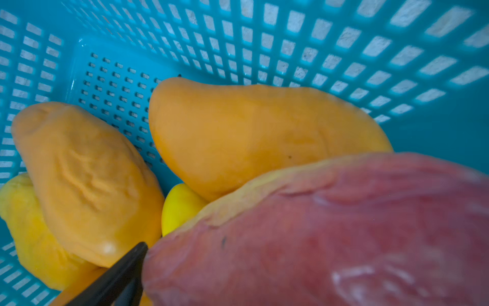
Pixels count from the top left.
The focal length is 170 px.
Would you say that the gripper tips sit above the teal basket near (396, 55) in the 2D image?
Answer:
No.
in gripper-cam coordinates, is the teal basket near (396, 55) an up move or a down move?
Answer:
Should be up.
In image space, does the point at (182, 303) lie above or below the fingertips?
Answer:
In the camera image, the point at (182, 303) is below the fingertips.
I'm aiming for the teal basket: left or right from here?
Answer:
Hmm, right.
